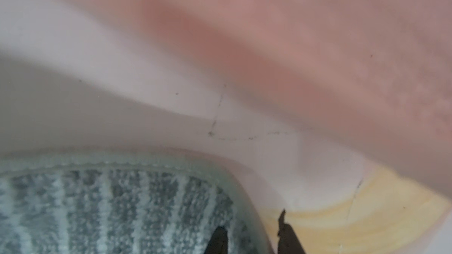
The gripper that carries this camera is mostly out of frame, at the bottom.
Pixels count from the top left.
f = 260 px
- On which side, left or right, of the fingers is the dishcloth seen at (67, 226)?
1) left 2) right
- 1)
